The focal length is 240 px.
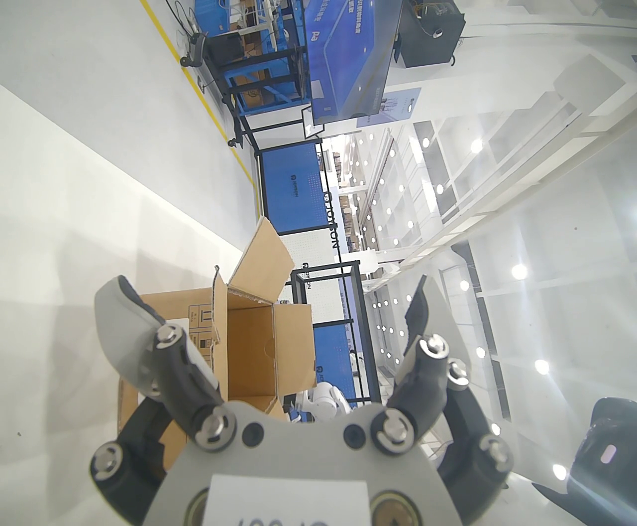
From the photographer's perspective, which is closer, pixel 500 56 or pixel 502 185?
pixel 500 56

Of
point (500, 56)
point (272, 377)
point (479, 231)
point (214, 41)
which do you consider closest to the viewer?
point (272, 377)

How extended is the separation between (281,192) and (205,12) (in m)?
2.123

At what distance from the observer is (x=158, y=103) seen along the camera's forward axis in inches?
57.81

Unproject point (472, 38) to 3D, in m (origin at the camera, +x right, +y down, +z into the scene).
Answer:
(2.352, -3.205, 3.028)

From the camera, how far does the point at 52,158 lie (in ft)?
0.867

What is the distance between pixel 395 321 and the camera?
6413 mm

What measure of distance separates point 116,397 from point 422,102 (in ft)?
14.575

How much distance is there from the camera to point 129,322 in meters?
0.084

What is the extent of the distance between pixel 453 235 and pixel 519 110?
2.478 m

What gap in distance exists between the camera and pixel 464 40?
9.966 feet

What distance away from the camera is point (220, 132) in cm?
249.0

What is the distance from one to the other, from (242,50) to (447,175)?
4644 mm

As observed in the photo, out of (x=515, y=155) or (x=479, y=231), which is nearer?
(x=515, y=155)

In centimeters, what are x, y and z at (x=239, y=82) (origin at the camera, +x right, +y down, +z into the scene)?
(-73.3, -206.6, 259.2)

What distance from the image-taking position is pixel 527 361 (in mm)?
4130

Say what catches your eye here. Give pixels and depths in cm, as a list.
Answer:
- box (248, 337): 61.7 cm

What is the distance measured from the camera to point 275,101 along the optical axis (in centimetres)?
298.4
